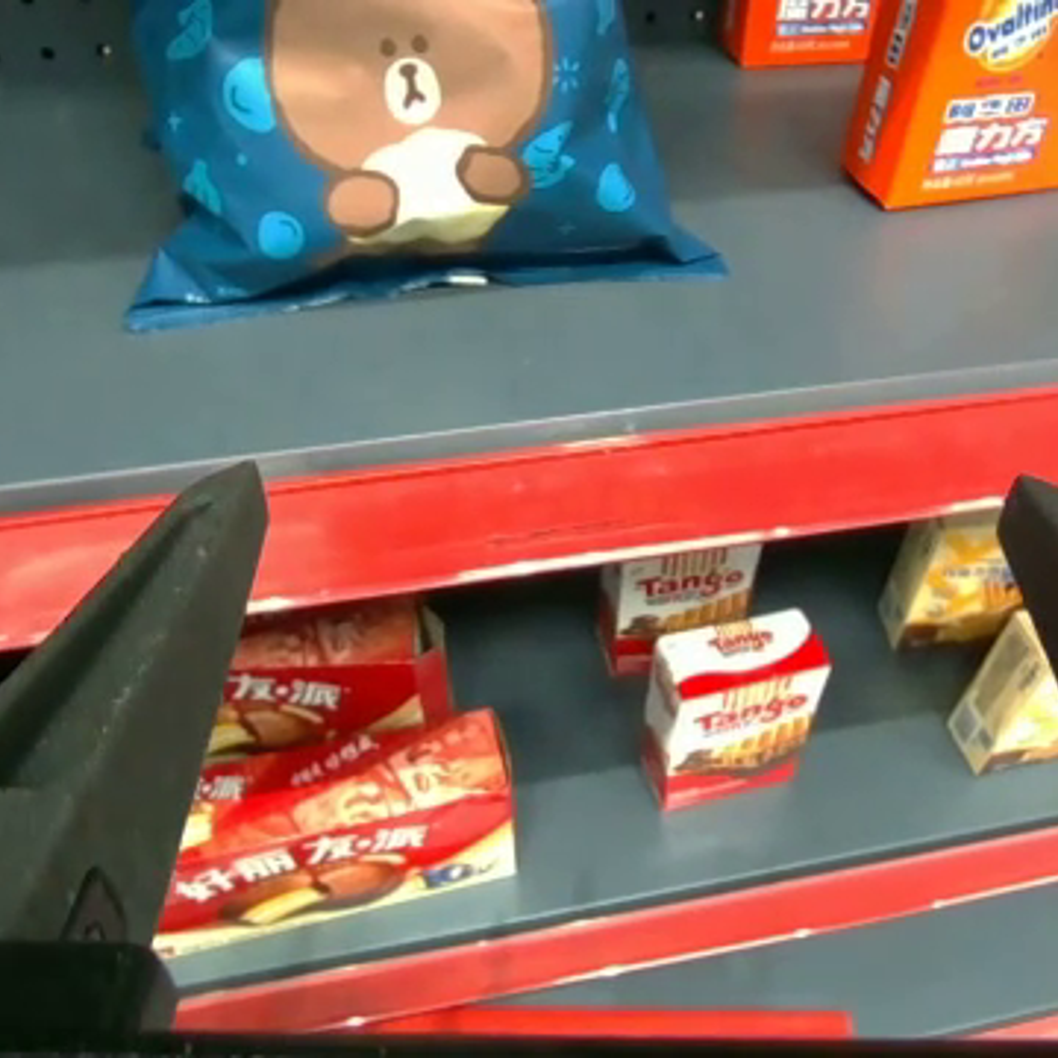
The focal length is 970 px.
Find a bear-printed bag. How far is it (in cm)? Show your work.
Position in the image: (409, 145)
Edge pixels: (171, 164), (656, 164)
Size in the image = 656 - 171 = 485 px
Real size ~ 16.8 cm
Distance = focal length * real size / size in the image = 970 * 16.8 / 485 = 33.6 cm
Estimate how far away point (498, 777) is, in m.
0.568
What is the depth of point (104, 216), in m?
0.391
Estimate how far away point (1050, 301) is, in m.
0.366
